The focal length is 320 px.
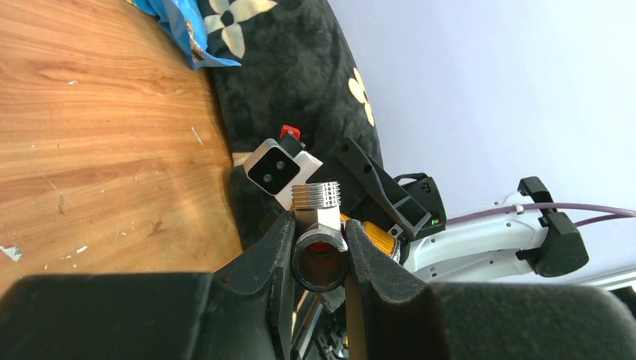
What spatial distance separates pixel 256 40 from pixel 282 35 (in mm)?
40

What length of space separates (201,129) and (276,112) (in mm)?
108

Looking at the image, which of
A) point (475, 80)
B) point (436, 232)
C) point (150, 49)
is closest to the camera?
point (436, 232)

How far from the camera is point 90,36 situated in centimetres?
32.2

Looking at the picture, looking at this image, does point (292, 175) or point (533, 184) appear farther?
point (533, 184)

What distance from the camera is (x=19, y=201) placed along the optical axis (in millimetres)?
213

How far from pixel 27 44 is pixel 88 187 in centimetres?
12.5

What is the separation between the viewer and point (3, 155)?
21.5 centimetres

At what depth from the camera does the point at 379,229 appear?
30.0cm

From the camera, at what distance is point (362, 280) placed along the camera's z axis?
0.256 feet

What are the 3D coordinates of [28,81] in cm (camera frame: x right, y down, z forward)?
(-23.0, -7.9, 24.9)

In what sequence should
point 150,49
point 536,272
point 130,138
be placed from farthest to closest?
point 536,272 → point 150,49 → point 130,138

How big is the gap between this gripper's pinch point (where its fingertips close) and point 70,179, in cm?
22.3

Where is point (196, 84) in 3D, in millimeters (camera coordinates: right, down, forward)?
(-189, -146, 476)

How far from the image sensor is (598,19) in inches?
26.81

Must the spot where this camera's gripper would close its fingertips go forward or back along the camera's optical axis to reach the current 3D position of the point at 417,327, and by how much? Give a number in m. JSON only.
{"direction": "back", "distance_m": 0.112}

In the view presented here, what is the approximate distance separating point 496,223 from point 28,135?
1.552ft

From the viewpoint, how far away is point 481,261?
0.470 m

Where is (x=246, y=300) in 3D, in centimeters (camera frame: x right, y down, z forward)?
(-1.0, 1.5, 4.3)

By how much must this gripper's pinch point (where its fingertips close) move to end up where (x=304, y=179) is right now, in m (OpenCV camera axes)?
(-0.019, -0.022, 0.180)

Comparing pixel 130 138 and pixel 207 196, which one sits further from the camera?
pixel 207 196

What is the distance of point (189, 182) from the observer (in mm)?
380

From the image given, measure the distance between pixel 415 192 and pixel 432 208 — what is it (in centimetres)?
2.4

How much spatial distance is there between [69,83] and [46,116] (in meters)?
0.046

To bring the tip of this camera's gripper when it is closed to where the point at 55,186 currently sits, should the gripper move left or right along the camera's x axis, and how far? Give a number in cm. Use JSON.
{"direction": "left", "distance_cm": 19.9}

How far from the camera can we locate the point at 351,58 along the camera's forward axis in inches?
22.93

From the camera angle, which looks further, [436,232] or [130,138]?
[436,232]
